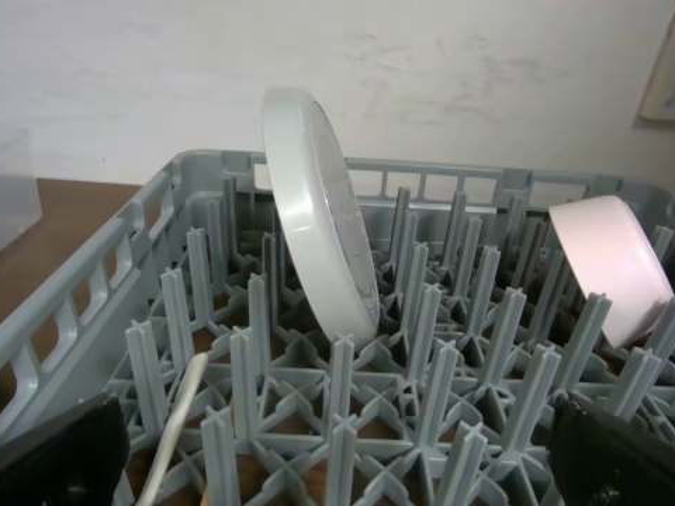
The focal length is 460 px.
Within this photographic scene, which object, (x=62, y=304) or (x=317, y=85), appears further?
(x=317, y=85)

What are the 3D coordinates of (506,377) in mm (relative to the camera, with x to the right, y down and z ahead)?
(126, 93, 339)

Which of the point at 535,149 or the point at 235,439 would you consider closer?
the point at 235,439

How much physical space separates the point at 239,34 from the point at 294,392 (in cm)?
44.1

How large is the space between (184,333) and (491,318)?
0.247m

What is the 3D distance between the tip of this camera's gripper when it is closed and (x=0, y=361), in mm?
203

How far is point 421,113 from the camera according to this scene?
584 millimetres

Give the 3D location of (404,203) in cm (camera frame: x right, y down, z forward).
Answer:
(6.8, -5.1, 46.7)

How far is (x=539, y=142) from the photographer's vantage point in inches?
23.16

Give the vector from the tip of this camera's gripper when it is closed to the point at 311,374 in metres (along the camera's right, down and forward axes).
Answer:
(-0.018, 0.051, 0.228)

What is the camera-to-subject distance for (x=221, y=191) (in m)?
0.472

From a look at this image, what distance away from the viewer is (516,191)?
0.461 meters

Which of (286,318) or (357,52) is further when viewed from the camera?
(357,52)

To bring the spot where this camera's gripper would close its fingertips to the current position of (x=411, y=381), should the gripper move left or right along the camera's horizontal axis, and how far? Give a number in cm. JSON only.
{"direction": "right", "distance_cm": 5.2}

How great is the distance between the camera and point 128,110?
59.5 centimetres

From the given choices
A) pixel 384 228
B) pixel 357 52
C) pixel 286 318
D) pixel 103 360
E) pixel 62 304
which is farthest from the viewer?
pixel 357 52

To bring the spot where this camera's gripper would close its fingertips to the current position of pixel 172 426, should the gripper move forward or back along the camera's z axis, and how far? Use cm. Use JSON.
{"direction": "forward", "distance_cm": 16.3}

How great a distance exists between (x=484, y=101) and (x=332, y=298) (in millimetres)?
430

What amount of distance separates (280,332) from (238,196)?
0.172 metres

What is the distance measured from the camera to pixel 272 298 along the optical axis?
0.378m

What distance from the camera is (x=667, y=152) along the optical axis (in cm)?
57.5

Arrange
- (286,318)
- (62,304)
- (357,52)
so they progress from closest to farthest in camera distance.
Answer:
(62,304)
(286,318)
(357,52)

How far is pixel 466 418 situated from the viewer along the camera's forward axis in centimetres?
29.7

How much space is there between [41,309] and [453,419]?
252mm

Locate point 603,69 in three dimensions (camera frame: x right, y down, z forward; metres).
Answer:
(0.316, -0.218, 0.535)

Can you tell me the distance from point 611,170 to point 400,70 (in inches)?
12.12

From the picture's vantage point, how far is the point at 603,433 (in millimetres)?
78
